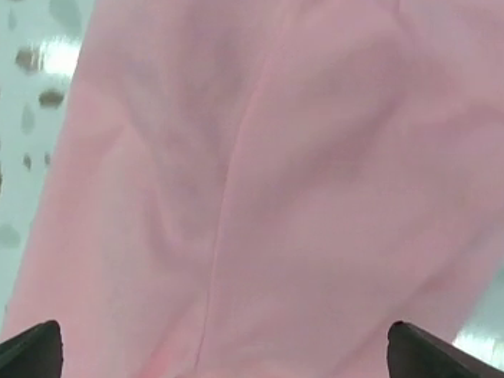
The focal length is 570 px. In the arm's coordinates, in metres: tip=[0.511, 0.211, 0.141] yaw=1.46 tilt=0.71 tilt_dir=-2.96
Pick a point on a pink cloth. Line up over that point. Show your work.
Pink cloth: at (318, 200)
Spot straight below the gripper: (290, 251)
Offset right in the picture ≈ 0.013 m
Offset up in the picture ≈ 0.025 m
Picture right, in the arm's axes = (cos(yaw), sin(yaw)) = (cos(1.46), sin(1.46)) = (0.111, 0.994)
Picture up, in the arm's axes = (-sin(yaw), cos(yaw)) = (-0.994, 0.111)
Move = offset right · picture right + offset up · picture up = 0.013 · (0.111, 0.994) + 0.025 · (-0.994, 0.111) = (-0.023, 0.016) m
New position = tip + move = (0.511, 0.211) + (-0.023, 0.016) = (0.488, 0.227) m
Length of the move = √((-0.023)² + 0.016²) = 0.028 m
Lined up already (within 0.02 m)? 0.028 ≥ 0.02, so no
